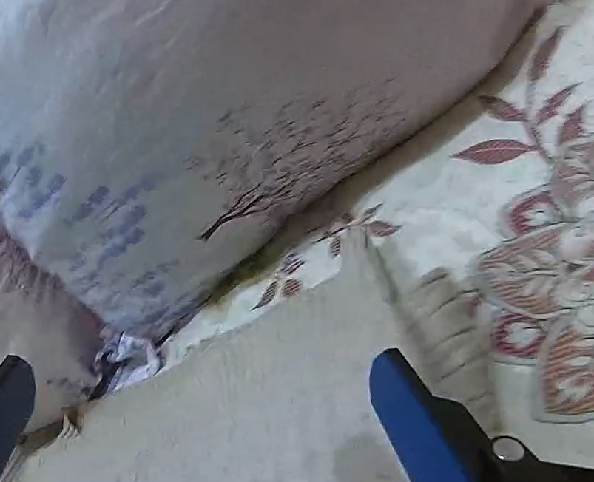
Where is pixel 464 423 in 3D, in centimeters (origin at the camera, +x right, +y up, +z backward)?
(3.7, -3.8, -8.8)

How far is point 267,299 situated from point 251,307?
0.011 m

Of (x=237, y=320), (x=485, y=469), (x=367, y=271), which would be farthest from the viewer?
(x=237, y=320)

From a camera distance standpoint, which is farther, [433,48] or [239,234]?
[239,234]

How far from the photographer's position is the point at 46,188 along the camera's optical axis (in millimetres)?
241

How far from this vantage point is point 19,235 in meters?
0.281

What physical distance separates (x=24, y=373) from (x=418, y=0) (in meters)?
0.215

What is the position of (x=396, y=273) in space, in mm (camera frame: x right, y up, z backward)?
(47, -15, -212)

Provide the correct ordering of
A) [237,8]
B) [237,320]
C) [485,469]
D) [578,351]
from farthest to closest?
[237,320]
[237,8]
[578,351]
[485,469]

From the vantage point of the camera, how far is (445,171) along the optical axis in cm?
22.3

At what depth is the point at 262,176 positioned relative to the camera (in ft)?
0.802

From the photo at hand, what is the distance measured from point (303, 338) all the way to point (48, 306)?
223 mm

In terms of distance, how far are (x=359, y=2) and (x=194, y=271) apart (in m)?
0.193

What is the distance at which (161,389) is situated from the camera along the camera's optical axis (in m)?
0.293

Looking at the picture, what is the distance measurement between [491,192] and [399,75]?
0.072 metres

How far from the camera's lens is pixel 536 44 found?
21.7 centimetres

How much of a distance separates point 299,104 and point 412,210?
76 millimetres

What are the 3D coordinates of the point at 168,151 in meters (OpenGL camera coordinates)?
(-0.064, 0.046, -0.222)

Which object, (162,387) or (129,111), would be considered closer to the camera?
(129,111)

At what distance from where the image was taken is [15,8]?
175 millimetres

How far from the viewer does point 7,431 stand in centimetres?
8.2

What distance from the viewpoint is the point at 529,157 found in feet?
0.623

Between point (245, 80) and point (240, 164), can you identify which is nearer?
point (245, 80)
